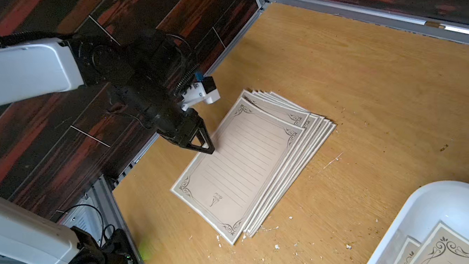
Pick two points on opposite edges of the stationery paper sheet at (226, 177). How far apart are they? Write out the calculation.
Actual size ≈ 25.3 cm
Edges: (202, 216), (267, 113)
Apparent size = sqrt((267 - 202)^2 + (216 - 113)^2) = 122 px
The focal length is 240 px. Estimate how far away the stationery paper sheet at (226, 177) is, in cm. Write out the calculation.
Distance = focal length * actual size / apparent size = 240 * 25.3 / 122 = 49.8 cm
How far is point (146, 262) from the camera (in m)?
0.520
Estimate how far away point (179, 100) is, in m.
0.464
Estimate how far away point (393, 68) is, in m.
0.450
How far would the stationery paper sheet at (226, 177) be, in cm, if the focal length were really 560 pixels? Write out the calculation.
Distance = focal length * actual size / apparent size = 560 * 25.3 / 122 = 116.1 cm
